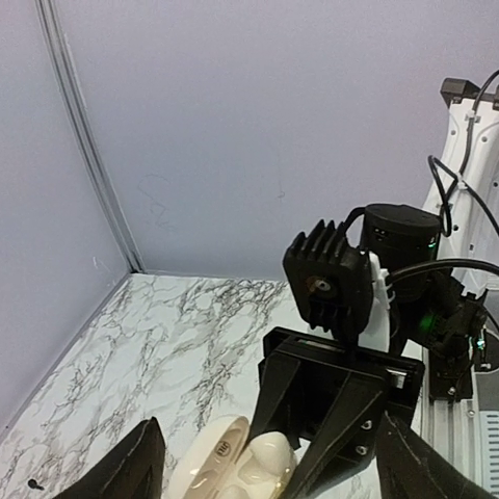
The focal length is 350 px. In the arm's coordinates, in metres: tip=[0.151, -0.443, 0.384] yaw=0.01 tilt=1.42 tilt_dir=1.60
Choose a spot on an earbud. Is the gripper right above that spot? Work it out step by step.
Earbud: at (270, 449)
Spot straight below the gripper: (290, 492)
Gap right in the picture ≈ -0.006 m
Gap up in the picture ≈ 0.014 m
Picture right, in the arm's axes = (cos(yaw), sin(yaw)) = (cos(0.01), sin(0.01)) = (1.000, 0.010)
Picture up, in the arm's axes = (-sin(yaw), cos(yaw)) = (-0.010, 1.000)
Move = gap right * picture right + gap up * picture up = -0.006 * (1.000, 0.010) + 0.014 * (-0.010, 1.000) = (-0.006, 0.014) m
Target = tip + move = (0.151, -0.443) + (-0.006, 0.014) = (0.145, -0.429) m
Length of the move = sqrt((-0.006)^2 + 0.014^2) = 0.015 m
Lined up (within 0.02 m)? 0.015 < 0.02, so yes
